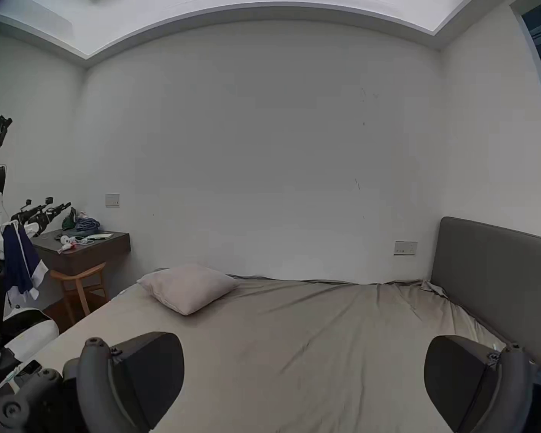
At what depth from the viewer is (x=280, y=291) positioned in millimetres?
1190

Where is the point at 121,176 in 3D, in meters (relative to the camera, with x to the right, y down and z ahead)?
(-1.169, -0.324, 1.439)

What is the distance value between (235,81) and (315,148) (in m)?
0.70

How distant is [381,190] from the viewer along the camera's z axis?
121.0 cm

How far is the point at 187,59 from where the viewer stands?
1278 millimetres

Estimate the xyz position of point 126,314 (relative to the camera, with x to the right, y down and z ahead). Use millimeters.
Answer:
(-714, 444, 831)

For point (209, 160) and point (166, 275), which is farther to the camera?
point (209, 160)

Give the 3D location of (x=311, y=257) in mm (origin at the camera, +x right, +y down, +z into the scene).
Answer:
(255, 253, 1315)

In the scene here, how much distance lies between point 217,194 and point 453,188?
60.79 inches

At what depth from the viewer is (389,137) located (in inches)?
45.83

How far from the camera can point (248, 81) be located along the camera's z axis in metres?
1.24

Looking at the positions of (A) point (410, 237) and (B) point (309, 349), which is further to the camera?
(A) point (410, 237)

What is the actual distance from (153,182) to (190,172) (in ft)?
1.03

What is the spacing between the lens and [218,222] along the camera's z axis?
4.486ft

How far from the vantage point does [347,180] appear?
123.3 centimetres

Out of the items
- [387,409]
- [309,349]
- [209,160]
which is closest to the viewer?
[387,409]

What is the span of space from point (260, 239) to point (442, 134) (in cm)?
144.1

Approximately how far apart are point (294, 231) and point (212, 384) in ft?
3.15

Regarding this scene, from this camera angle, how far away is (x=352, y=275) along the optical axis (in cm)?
129.4

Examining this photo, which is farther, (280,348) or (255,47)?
(255,47)

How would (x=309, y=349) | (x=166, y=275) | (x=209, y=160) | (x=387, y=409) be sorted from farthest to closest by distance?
(x=209, y=160) > (x=166, y=275) > (x=309, y=349) > (x=387, y=409)

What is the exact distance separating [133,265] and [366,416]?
69.77 inches

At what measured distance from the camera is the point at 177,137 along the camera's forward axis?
4.423ft
